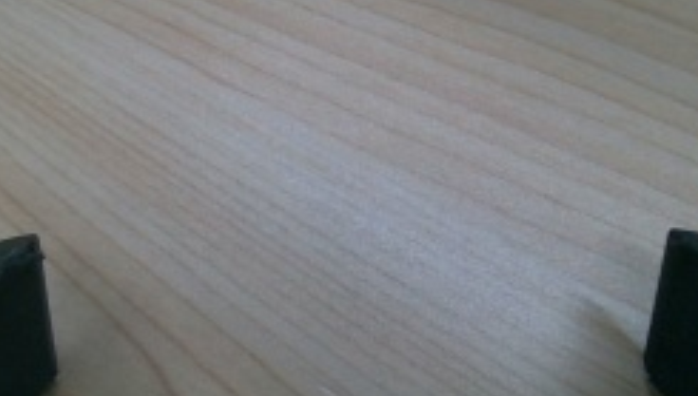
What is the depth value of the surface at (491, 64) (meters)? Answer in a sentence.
The surface at (491, 64) sits 0.129 meters from the camera.
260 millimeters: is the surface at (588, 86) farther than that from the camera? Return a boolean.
false
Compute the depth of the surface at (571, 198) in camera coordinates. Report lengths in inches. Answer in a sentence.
The surface at (571, 198) has a depth from the camera of 4.5 inches.
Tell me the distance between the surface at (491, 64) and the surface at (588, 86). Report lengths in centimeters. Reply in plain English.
Straight-line distance, the surface at (491, 64) to the surface at (588, 86): 1.9 centimeters.
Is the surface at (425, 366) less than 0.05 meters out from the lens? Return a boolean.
false
